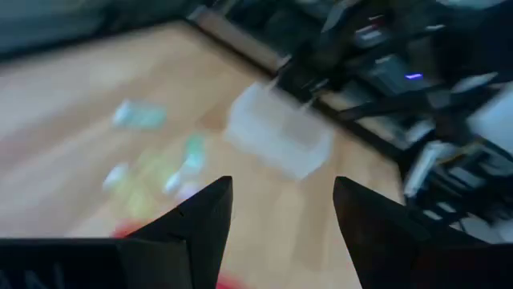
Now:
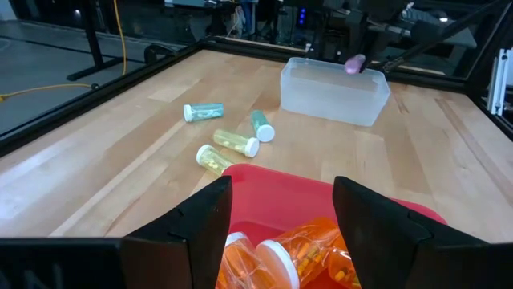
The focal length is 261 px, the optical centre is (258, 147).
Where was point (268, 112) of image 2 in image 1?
[209, 135]
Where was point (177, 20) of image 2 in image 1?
out of view
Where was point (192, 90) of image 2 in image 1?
[139, 80]
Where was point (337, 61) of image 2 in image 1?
[301, 92]
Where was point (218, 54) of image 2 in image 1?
[187, 39]
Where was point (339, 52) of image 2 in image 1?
[306, 85]
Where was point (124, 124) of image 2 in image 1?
[38, 106]
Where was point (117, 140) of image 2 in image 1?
[20, 128]
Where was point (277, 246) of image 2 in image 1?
out of view
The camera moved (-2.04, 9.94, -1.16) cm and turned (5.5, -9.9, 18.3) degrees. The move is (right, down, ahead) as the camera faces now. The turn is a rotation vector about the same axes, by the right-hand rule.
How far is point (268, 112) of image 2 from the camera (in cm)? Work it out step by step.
In image 1: (209, 135)
Lens distortion: small
With the camera's turn undone = (209, 135) rotated by (-5.5, 9.9, -18.3) degrees = (257, 168)
Disparity in y = 168 − 112 = 56 px
Pixels from centre = 168 − 147 = 21 px
Depth = (focal length × move down − pixels from centre × move ahead) ÷ disparity = (261 × 9.94 − 21 × (-1.16)) ÷ 56 = (2594.34 − (-24.36)) ÷ 56 = 2618.7 ÷ 56 = 46.8 cm
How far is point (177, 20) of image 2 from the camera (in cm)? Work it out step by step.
In image 1: out of view, so can't triangulate
Estimated depth ≈ 284.1 cm
